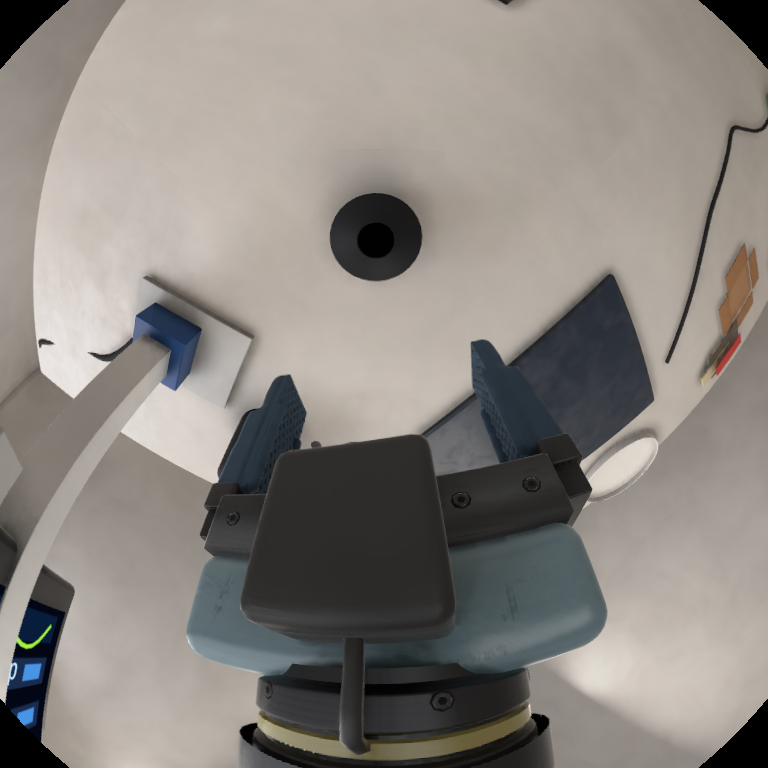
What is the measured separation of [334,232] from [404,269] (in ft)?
0.23

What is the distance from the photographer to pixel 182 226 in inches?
11.34

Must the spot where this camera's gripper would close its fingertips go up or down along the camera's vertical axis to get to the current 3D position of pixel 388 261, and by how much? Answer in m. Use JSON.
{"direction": "up", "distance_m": 0.100}

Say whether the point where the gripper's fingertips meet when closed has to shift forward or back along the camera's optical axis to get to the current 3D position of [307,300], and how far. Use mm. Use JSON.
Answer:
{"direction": "forward", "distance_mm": 203}

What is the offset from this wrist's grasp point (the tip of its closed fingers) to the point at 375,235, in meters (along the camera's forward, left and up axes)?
(0.157, 0.009, 0.168)

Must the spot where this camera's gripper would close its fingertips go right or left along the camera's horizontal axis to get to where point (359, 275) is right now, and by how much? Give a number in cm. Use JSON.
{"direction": "left", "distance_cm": 2.1}

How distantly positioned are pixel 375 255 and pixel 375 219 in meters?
0.12

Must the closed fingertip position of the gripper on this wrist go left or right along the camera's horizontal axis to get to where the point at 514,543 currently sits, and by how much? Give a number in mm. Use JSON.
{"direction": "right", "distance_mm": 28}

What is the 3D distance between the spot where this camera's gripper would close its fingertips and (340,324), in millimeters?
242

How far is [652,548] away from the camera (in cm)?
102.3

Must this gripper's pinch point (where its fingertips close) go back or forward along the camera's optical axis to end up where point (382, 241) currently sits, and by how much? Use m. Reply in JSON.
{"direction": "forward", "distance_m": 0.162}

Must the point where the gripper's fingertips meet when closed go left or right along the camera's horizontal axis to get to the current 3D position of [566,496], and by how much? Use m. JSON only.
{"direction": "right", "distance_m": 0.043}

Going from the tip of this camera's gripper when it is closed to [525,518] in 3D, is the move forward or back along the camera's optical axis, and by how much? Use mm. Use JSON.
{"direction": "back", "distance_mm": 102}

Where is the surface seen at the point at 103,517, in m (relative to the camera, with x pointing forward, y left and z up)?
(0.921, 1.411, -0.672)

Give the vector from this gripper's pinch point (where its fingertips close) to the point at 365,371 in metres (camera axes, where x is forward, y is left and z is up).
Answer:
(0.266, 0.026, 0.015)

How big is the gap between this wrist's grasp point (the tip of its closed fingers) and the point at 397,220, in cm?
14.3

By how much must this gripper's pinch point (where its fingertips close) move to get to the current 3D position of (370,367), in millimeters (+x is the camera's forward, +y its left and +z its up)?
(262, 18, 21)

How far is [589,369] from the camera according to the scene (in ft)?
1.36

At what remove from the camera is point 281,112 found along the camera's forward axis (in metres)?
0.22

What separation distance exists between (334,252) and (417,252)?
0.236ft
